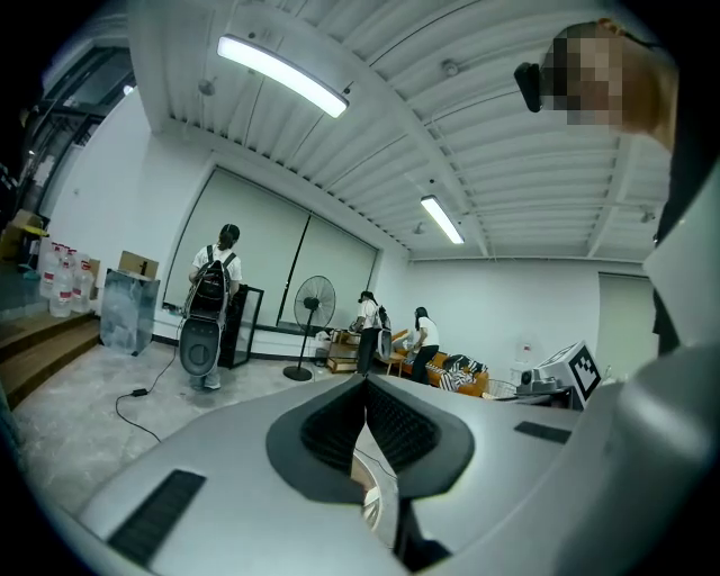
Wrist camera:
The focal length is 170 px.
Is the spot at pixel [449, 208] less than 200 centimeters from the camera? no
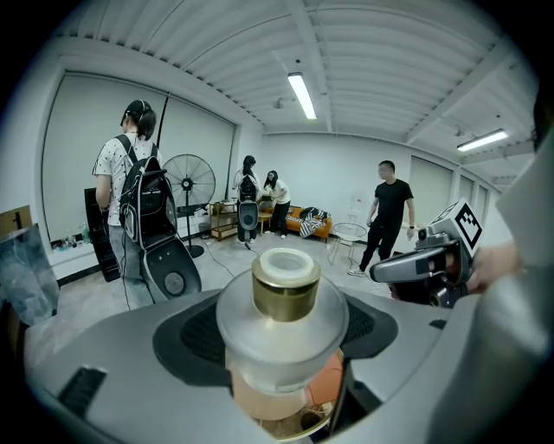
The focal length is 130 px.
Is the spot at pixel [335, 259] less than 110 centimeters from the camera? no
